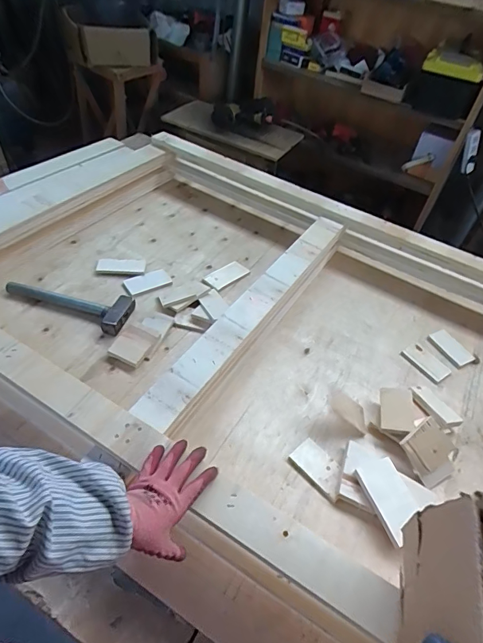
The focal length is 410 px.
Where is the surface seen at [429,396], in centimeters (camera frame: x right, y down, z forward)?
(39.2, 15.7, 85.4)

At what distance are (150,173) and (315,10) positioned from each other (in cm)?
132.2

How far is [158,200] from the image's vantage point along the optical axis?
150.7cm

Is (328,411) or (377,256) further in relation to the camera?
(377,256)

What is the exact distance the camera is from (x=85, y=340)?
949 millimetres

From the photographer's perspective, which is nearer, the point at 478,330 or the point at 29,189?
the point at 478,330

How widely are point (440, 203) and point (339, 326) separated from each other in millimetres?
1649

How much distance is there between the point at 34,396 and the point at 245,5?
100.37 inches

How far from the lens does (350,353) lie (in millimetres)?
970

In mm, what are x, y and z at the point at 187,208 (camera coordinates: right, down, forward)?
(-194, -407, 1483)

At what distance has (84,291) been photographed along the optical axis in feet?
3.574

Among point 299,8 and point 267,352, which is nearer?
point 267,352

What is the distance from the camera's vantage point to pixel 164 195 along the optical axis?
1546mm

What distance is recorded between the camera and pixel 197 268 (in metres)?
1.173

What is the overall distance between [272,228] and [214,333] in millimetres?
698

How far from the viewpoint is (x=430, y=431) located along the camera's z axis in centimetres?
75.8

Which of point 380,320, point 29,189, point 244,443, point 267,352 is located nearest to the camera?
point 244,443

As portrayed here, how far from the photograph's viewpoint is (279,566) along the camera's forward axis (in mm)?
509

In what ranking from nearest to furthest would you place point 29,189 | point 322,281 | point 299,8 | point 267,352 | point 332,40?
point 267,352, point 322,281, point 29,189, point 299,8, point 332,40

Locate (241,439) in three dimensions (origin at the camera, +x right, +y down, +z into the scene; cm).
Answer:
(-0.1, 22.1, 77.1)

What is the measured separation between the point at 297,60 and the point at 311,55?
0.088 meters

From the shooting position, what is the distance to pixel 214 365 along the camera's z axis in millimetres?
756

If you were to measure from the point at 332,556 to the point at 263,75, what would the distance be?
2.455 meters
